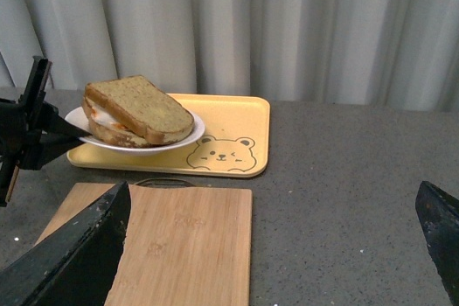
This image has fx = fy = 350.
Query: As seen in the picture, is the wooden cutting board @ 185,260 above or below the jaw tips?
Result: below
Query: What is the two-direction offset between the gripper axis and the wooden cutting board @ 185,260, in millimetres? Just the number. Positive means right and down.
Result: [-63, 250]
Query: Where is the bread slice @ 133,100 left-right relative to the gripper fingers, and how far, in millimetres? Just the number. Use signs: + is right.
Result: -156
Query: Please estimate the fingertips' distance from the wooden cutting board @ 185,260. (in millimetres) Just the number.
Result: 305
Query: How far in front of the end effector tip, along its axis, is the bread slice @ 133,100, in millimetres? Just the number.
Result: 355
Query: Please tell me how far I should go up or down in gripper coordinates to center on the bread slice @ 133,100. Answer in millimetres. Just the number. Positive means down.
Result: 162
